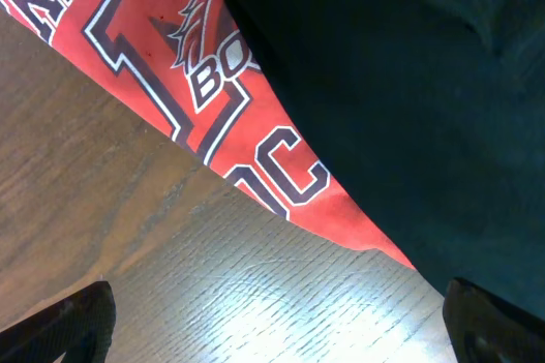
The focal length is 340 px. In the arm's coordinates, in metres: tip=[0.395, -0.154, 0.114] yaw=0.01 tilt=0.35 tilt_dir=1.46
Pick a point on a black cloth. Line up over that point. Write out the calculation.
Black cloth: at (443, 93)
Where the gripper would land: (268, 223)
Error right in the picture ~ 0.104 m
Error up in the picture ~ 0.081 m
Picture right, in the arm's axes = (cos(yaw), sin(yaw)) = (cos(0.01), sin(0.01)) = (1.000, 0.010)
Picture up, in the arm's axes = (-sin(yaw), cos(yaw)) = (-0.010, 1.000)
Move = error right * picture right + error up * picture up = 0.104 * (1.000, 0.010) + 0.081 * (-0.010, 1.000) = (0.103, 0.082) m
Goal = tip + move = (0.395, -0.154) + (0.103, 0.082) = (0.498, -0.072) m
Distance to move = sqrt(0.103**2 + 0.082**2) = 0.132 m
Lined up before the move (within 0.02 m)? 0.132 >= 0.02, so no
